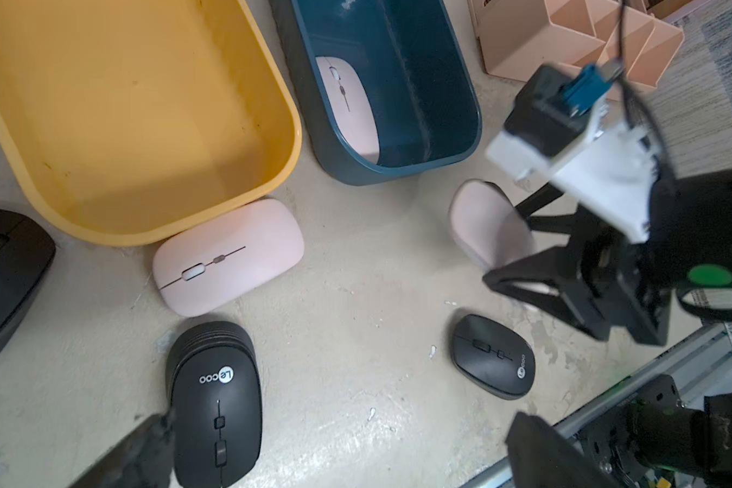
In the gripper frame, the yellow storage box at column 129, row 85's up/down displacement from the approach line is 5.3 cm up.
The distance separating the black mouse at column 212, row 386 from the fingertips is 16.7 cm.
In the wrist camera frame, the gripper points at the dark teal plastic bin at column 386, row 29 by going up.
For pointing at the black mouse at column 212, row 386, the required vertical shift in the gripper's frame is down.
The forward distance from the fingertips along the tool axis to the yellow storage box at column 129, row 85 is 23.0 cm.
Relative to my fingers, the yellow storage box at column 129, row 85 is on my left.
